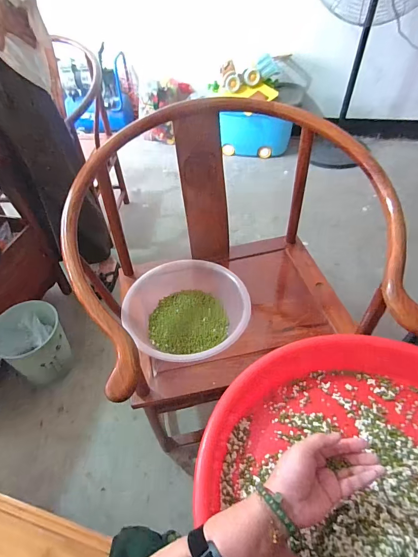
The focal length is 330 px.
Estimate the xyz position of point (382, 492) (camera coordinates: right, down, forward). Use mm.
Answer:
(238, 301, 469)

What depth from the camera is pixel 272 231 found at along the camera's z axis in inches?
70.71

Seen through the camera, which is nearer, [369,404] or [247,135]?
[369,404]

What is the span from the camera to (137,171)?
2241 mm

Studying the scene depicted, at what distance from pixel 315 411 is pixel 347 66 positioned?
211.4 centimetres

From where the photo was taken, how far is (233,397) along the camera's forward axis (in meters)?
0.54

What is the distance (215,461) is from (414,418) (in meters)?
0.34

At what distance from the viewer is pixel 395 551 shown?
1.362 ft

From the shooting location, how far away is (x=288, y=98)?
2187mm

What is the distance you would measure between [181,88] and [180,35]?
0.937 feet

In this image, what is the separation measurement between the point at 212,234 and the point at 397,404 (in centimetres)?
60.6

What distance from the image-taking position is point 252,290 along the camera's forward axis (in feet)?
3.18

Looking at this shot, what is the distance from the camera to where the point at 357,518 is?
1.446 feet

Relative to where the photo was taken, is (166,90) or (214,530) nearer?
(214,530)

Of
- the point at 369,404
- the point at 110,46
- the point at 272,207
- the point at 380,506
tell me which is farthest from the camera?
the point at 110,46

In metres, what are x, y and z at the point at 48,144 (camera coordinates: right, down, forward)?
(-0.512, -0.419, 1.042)

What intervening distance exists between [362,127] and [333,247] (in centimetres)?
108.5

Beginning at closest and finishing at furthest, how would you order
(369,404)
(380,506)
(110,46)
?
1. (380,506)
2. (369,404)
3. (110,46)

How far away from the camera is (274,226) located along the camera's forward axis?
1788 mm

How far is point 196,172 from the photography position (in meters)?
0.91

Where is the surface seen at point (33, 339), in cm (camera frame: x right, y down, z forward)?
(-61.0, 21.5, 108.9)

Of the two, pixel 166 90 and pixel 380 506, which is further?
pixel 166 90

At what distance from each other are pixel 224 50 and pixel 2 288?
6.599 ft
